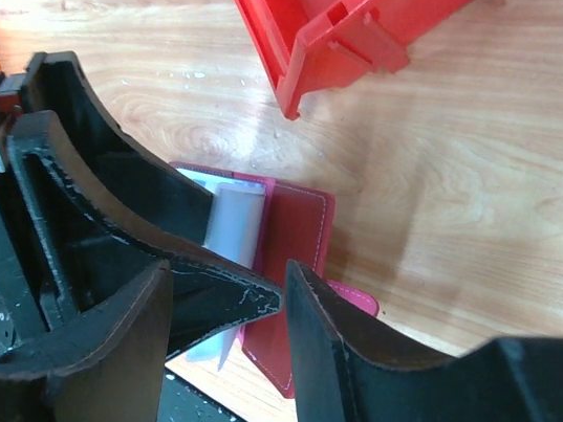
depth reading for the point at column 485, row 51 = 21.9cm
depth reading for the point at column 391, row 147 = 24.1cm
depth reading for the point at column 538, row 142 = 20.9cm
